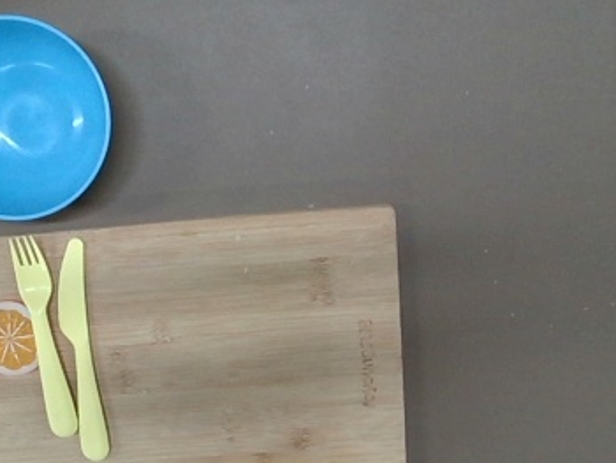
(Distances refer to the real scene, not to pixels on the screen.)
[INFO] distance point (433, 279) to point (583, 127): 15.4cm.
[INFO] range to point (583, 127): 52.3cm.
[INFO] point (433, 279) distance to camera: 52.9cm.
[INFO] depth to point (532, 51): 51.3cm.
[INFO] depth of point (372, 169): 51.4cm.
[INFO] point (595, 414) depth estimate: 55.4cm.
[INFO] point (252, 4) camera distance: 49.1cm.
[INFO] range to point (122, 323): 50.1cm.
